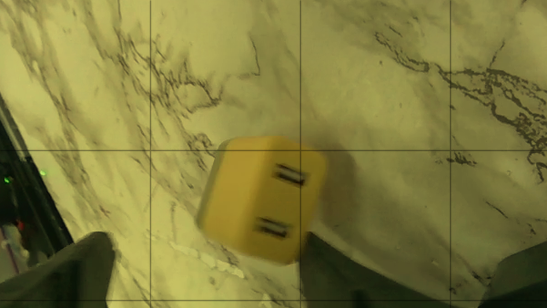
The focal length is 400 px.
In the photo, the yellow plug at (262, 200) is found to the right of the gripper.
